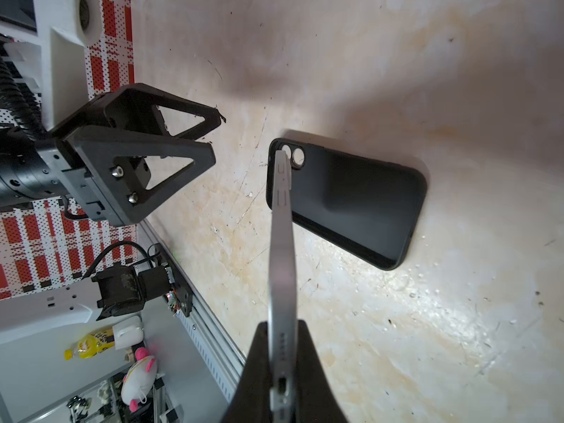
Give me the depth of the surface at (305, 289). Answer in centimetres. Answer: About 25.8 centimetres from the camera.
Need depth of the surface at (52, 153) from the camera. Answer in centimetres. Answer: The surface at (52, 153) sits about 14.7 centimetres away.
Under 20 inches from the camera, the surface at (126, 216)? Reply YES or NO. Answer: YES
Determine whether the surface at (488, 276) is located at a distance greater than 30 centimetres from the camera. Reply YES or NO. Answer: NO
